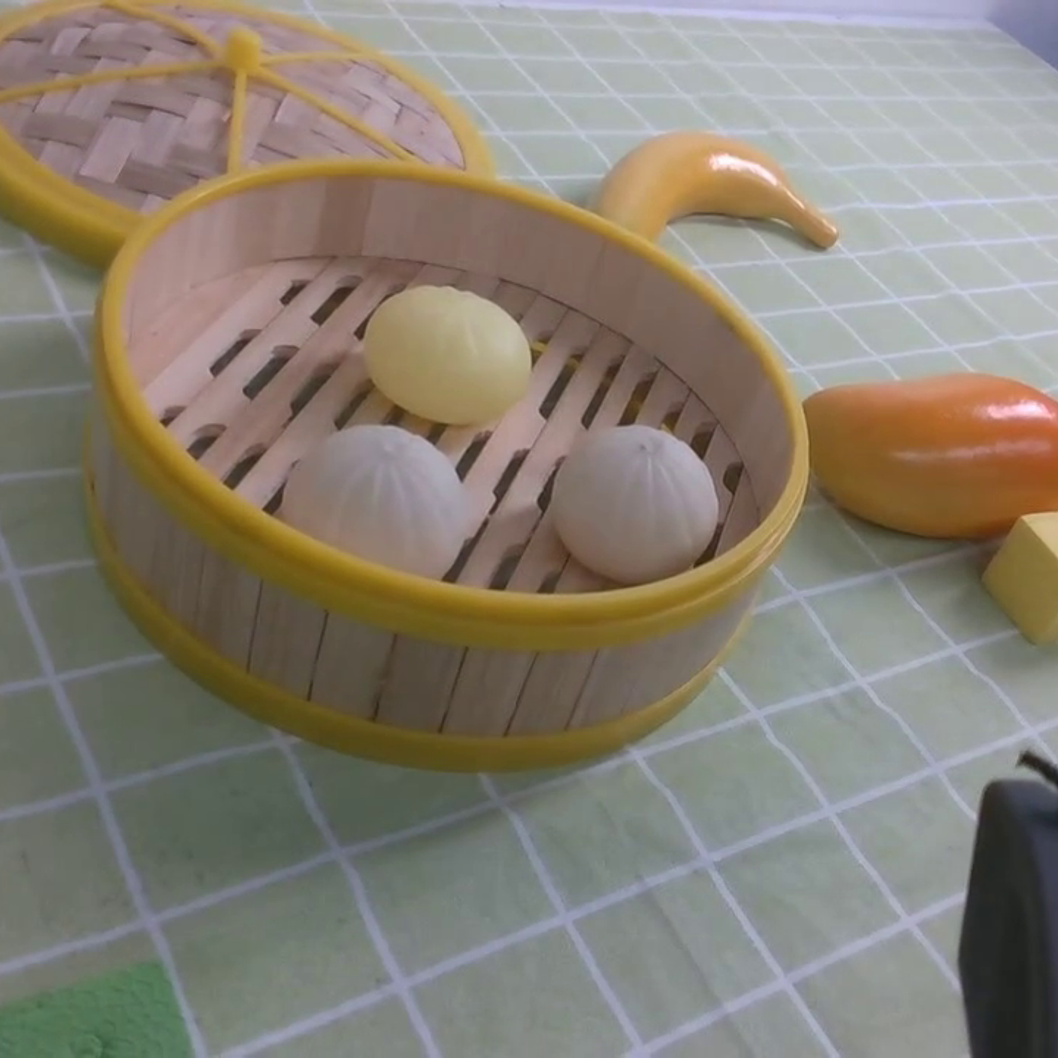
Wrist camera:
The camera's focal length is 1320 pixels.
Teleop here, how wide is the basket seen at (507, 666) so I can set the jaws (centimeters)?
~19.0 cm.
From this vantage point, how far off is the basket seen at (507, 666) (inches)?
~13.4 in.
